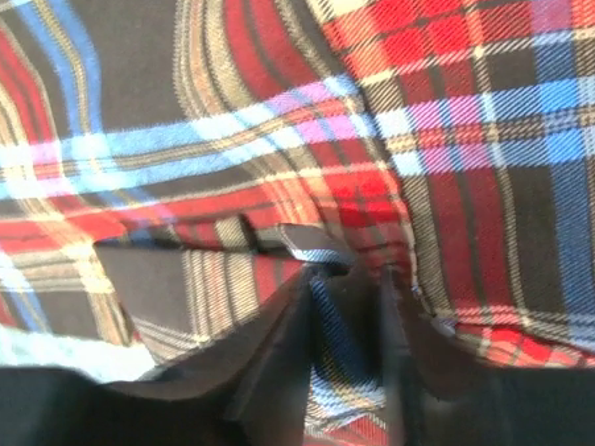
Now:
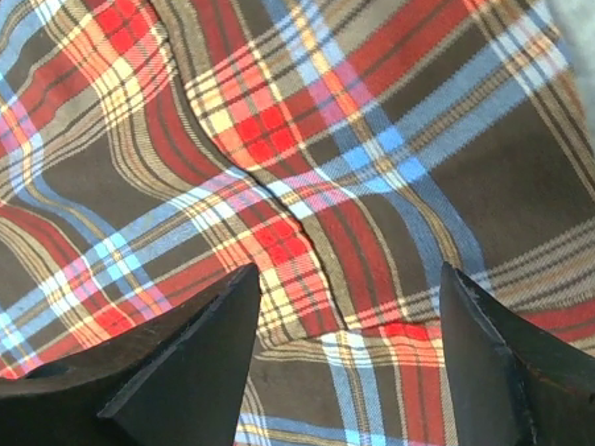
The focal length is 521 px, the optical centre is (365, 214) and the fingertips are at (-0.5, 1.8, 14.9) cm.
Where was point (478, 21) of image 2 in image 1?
out of view
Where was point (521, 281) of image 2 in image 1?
out of view
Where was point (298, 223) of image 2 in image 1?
[399, 182]
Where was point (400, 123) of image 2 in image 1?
out of view
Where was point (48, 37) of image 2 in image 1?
out of view
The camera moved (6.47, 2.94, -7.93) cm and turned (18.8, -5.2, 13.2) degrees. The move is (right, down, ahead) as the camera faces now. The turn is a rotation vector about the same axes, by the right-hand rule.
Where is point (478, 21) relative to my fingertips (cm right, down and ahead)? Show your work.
In image 1: out of view, so can't triangulate
Depth by eye ≈ 16.0 cm
Right of the camera = (x - centre x) · depth / focal length = (478 - 365) · 16.0 / 521 = 3.5 cm
Down from the camera = (y - centre y) · depth / focal length = (21 - 214) · 16.0 / 521 = -5.9 cm
From the fingertips = (right, down, depth) - fingertips = (3.5, -5.9, 16.0) - (-0.5, 1.8, 14.9) = (4.0, -7.7, 1.1) cm
Would closing now pinch that exact spot? no
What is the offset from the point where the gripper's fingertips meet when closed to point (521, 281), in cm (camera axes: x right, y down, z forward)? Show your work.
In image 1: out of view, so can't triangulate
Depth by eye ≈ 18.7 cm
Right of the camera = (x - centre x) · depth / focal length = (521 - 365) · 18.7 / 521 = 5.6 cm
Down from the camera = (y - centre y) · depth / focal length = (281 - 214) · 18.7 / 521 = 2.4 cm
From the fingertips = (right, down, depth) - fingertips = (5.6, 2.4, 18.7) - (-0.5, 1.8, 14.9) = (6.1, 0.6, 3.8) cm
Would closing now pinch that exact spot? no
